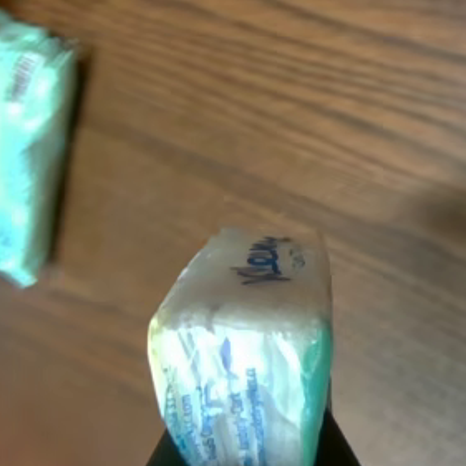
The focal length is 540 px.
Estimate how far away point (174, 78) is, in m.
0.238
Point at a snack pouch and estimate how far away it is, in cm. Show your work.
Position in the image: (241, 320)
Opposite edges: (153, 378), (329, 378)
Size in pixels = 329 - 153 = 176 px
Physical size ≈ 2.2 cm
Depth = focal length · physical size / size in pixels = 540 · 2.2 / 176 = 6.8 cm
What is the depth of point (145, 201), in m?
0.257
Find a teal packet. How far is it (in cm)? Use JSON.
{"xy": [17, 72], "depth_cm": 25.7}
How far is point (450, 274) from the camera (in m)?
0.183
